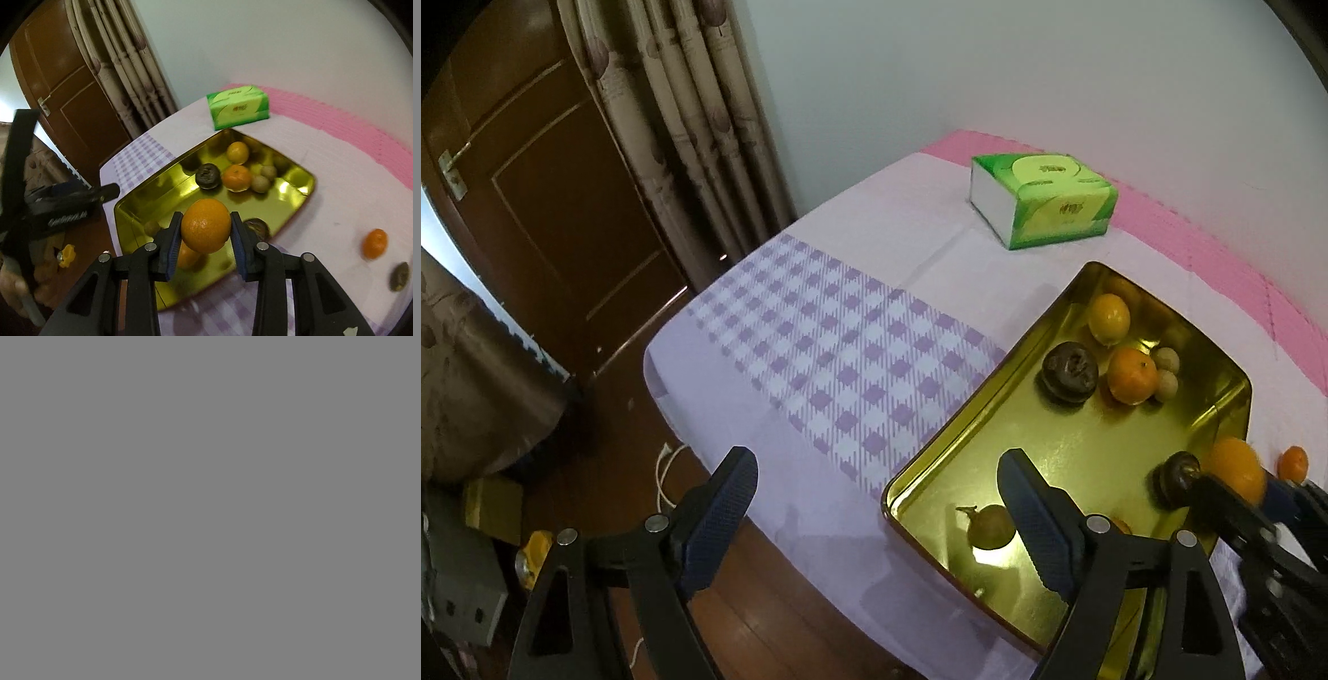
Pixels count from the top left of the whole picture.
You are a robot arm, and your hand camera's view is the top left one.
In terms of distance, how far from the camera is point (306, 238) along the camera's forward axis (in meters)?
0.153

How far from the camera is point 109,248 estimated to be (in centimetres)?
82.1

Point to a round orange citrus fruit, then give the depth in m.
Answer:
[206,226], 0.095 m

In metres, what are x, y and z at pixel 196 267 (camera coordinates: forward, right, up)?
(0.173, -0.011, -0.112)

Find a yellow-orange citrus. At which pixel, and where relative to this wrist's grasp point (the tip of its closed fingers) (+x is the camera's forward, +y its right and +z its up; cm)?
(237,152), offset (11.3, 4.9, 7.2)

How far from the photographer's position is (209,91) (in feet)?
2.368

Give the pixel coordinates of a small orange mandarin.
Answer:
(374, 244)

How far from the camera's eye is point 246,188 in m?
0.213

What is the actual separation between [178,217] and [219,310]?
12.7 centimetres

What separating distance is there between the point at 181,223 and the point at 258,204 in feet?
0.445

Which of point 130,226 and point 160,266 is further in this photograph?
point 130,226

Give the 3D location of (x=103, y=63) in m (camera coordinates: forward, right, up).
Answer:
(0.683, -0.661, 0.733)

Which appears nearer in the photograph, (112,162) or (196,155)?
(196,155)

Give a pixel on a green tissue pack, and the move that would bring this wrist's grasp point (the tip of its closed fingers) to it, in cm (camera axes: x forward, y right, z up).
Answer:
[239, 109], offset (18.4, 7.1, 17.7)

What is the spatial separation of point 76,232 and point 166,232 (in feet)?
4.864

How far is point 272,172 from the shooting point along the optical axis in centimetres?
20.9

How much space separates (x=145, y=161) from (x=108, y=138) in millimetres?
1024

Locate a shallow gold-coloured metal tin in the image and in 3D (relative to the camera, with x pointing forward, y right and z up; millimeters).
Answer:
[308, 181], at (164, 125, -7)

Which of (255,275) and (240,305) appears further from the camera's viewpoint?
(240,305)

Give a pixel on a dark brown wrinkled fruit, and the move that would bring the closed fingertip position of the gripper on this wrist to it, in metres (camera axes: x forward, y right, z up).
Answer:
[207, 176], offset (0.108, 0.003, 0.036)

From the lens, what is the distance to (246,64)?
444 mm

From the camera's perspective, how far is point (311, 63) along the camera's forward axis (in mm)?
267

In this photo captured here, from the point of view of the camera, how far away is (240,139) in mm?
253
